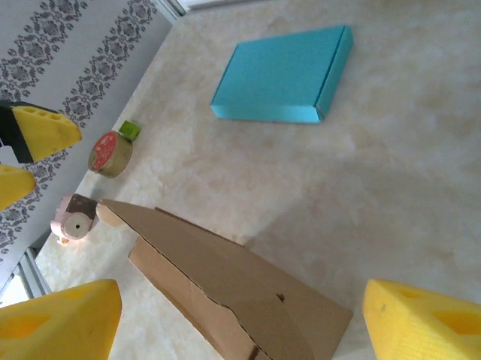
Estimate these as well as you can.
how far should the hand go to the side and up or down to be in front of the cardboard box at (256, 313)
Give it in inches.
0 inches to the right and 2 inches down
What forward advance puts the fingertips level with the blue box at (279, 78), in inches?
15 inches
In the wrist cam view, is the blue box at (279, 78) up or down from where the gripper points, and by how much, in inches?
1 inch up
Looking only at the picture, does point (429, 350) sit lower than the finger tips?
yes
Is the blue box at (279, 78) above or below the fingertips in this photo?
above
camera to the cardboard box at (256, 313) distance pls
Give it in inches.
6 inches
